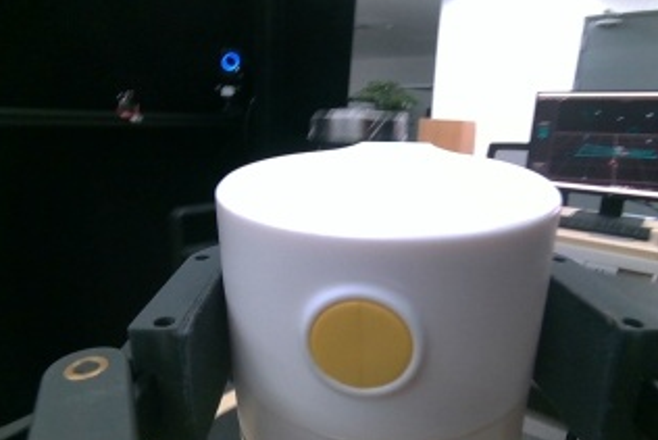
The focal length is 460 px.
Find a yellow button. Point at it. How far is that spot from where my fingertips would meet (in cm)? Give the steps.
Where the fingertips would meet: at (370, 272), depth ≈ 11.2 cm
Yellow button: at (361, 345), depth ≈ 6.8 cm
Ahead = object depth - fingertip depth = 6.8 - 11.2 = -4.4 cm
Right of the fingertips ≈ -0.5 cm
Down from the fingertips ≈ 0.8 cm
Distance = √(ahead² + right² + down²) = √((-4.4)² + (-0.5)² + 0.8²) = 4.5 cm
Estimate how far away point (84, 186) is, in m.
1.23
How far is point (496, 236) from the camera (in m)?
0.07
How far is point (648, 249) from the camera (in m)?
1.30
